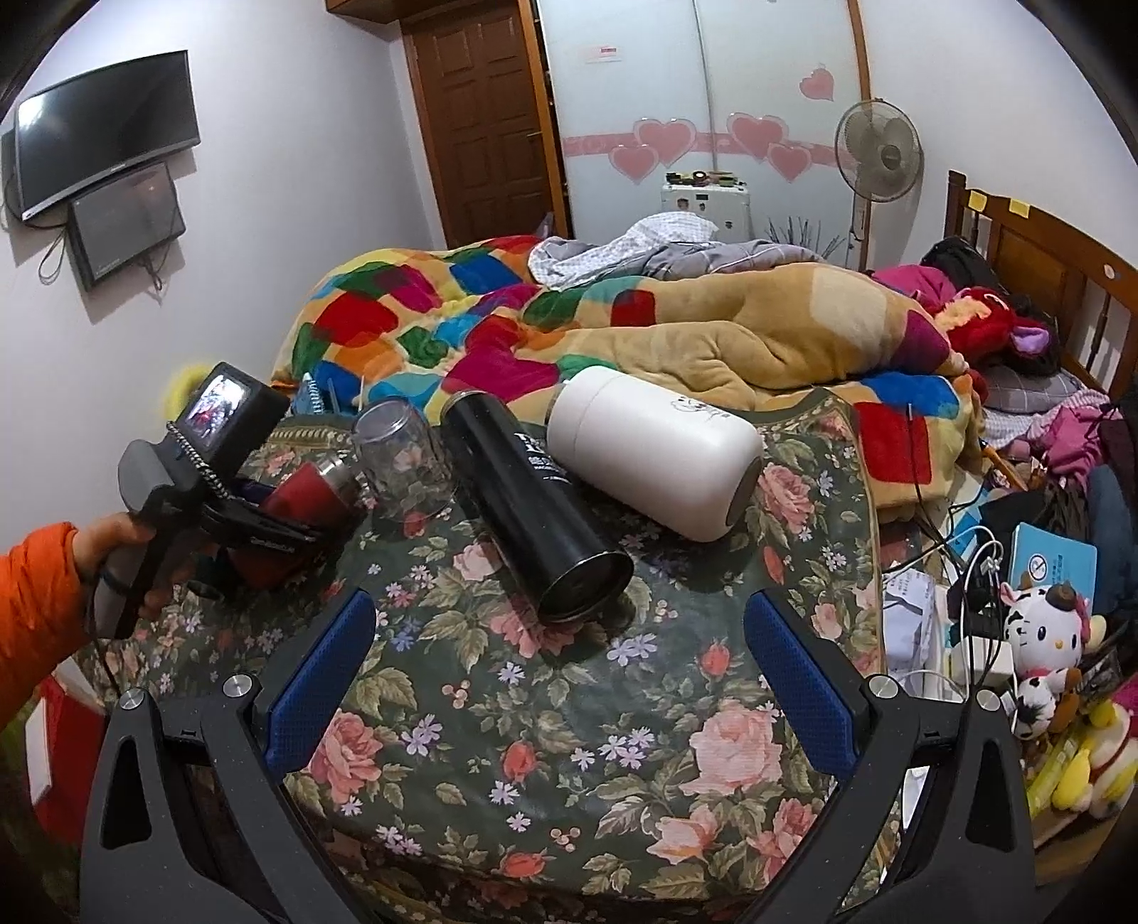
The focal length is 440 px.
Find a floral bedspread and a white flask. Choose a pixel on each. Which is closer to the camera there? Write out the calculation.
Floral bedspread: at (499, 765), depth ≈ 19.9 cm
White flask: at (681, 460), depth ≈ 24.0 cm
Compare the depths: 19.9 < 24.0
Closer to the camera: floral bedspread
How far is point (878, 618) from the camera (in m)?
0.257
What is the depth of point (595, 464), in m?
0.280
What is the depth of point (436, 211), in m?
2.458
